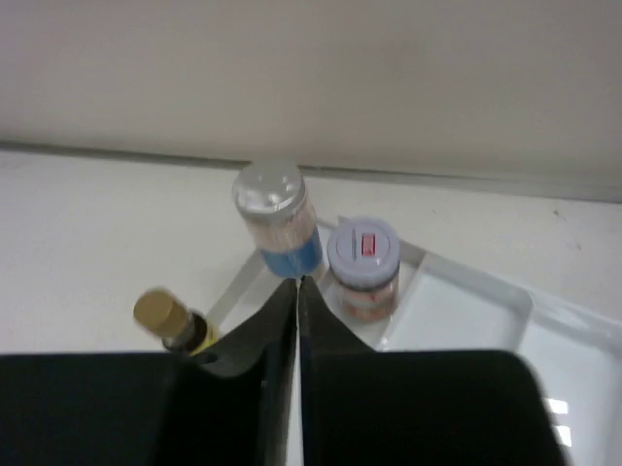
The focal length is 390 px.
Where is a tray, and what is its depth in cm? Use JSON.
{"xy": [454, 306], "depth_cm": 37.3}
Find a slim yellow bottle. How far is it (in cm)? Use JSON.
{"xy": [185, 330], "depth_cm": 26.8}
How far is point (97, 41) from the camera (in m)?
0.441
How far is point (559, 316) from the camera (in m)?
0.338
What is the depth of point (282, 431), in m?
0.090
